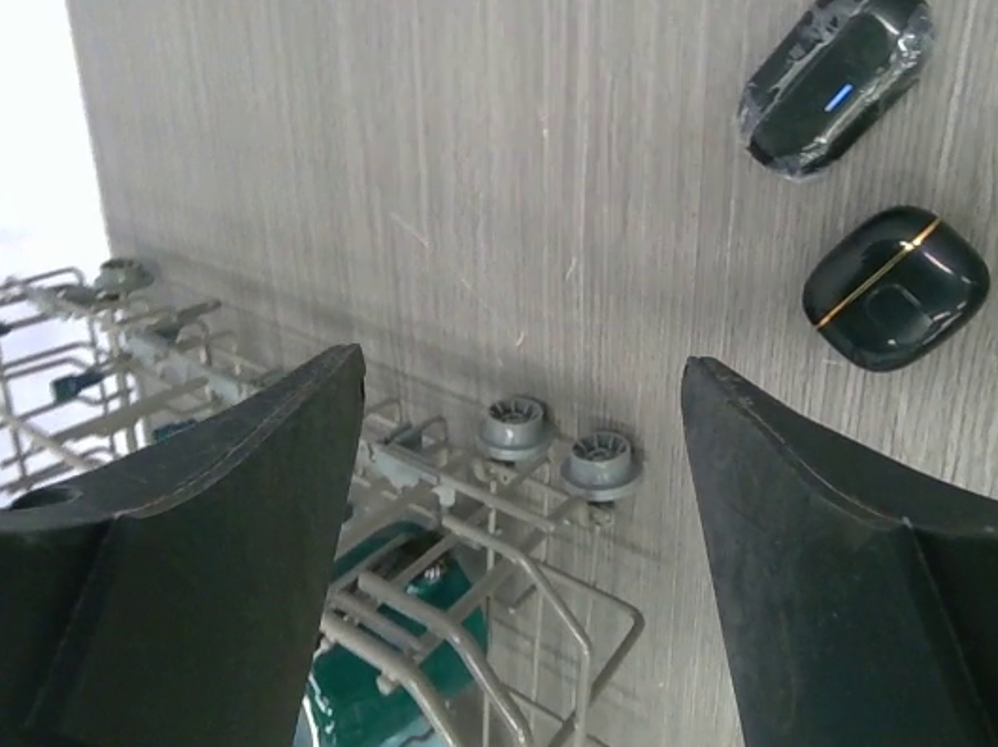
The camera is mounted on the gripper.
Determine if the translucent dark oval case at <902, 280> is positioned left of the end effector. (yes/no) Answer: no
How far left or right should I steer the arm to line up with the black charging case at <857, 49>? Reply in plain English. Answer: Centering the tool tip on the black charging case at <857, 49> calls for a sideways translation of 96 millimetres to the right.
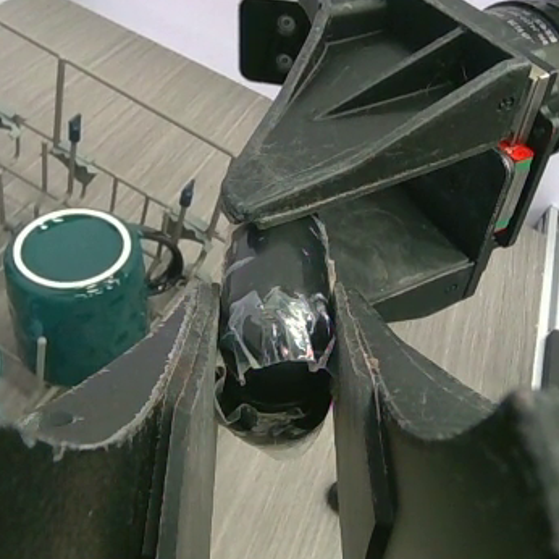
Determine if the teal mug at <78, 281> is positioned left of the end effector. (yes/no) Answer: yes
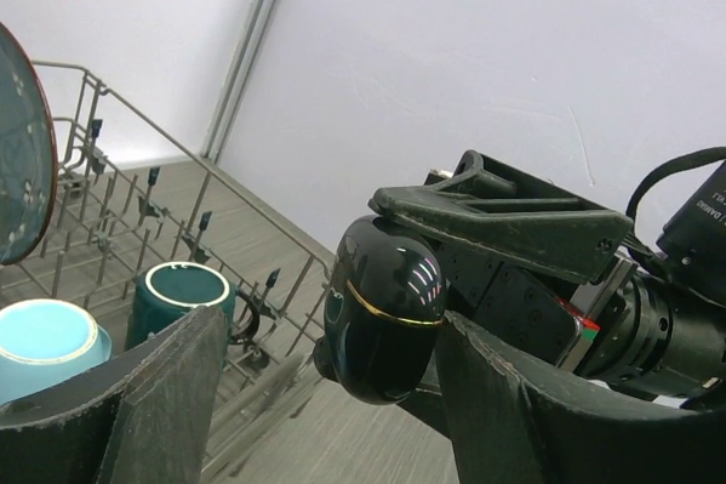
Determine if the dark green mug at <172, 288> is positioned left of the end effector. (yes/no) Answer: yes
